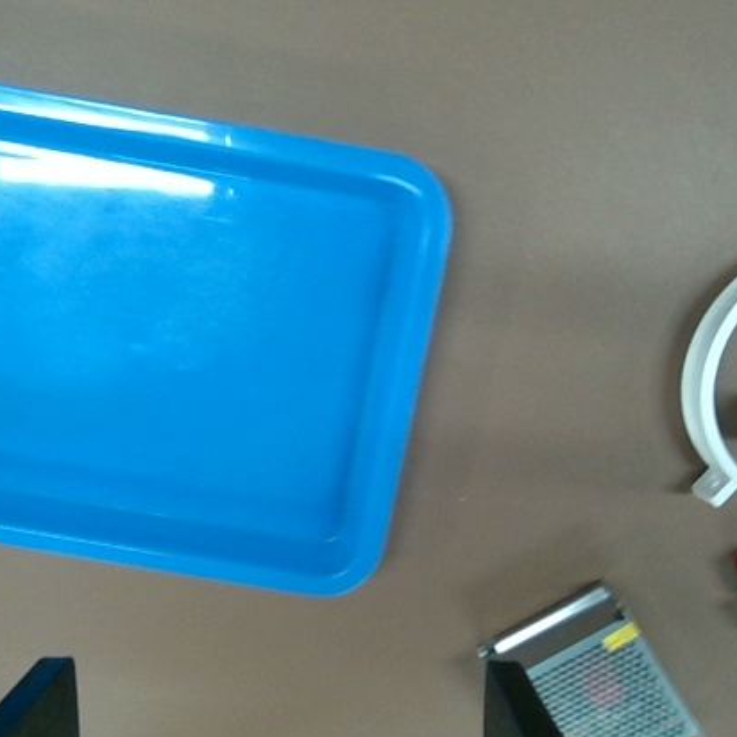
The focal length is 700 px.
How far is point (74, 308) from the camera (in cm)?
41.7
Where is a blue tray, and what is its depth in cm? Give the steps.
Position in the image: (136, 331)
Opposite edges: (75, 555), (151, 113)
Apparent size = √((151 − 75)² + (555 − 113)²) = 448 px
True size ≈ 26.2 cm
Depth = focal length × true size / apparent size = 700 × 26.2 / 448 = 40.9 cm
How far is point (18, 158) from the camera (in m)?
0.391
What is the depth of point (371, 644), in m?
0.487
